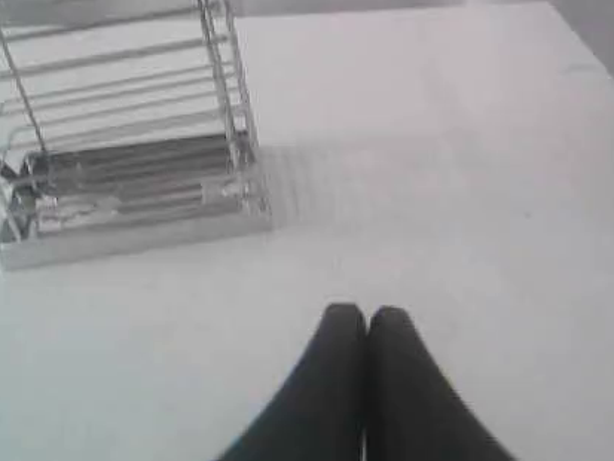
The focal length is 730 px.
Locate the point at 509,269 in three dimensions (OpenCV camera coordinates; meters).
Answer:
(0.105, 0.021, 0.377)

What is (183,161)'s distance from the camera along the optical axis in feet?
1.612

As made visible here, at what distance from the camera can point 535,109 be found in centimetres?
50.6

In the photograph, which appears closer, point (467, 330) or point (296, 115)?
point (467, 330)

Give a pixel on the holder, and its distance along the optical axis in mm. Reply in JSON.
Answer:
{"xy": [101, 94], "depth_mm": 626}

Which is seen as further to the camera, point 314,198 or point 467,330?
point 314,198

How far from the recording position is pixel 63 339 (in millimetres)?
392

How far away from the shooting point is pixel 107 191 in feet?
1.576

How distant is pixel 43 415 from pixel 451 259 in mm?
210

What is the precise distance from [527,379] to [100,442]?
0.186 m

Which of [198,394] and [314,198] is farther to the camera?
[314,198]

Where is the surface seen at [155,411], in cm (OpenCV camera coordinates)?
(-6.6, 7.9, 34.2)

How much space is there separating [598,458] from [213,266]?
221 mm

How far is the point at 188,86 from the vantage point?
0.620 m

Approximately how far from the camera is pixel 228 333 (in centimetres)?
37.3

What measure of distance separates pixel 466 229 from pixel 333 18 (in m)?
0.366

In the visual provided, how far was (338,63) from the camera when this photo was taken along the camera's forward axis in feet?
2.033

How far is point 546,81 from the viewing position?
0.539 meters
